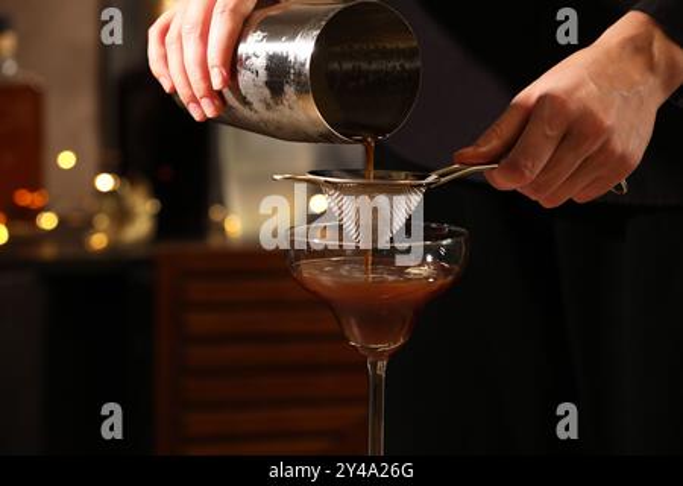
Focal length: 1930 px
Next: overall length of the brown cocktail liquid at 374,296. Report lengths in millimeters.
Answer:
92 mm
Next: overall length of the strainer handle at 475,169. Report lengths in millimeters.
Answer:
125 mm
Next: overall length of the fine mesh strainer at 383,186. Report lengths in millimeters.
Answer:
218 mm
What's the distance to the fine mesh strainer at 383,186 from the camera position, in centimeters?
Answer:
119.2 cm
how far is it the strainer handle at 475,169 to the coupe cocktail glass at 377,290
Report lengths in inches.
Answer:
3.8 in
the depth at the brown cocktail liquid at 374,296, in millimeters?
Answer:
1185 mm
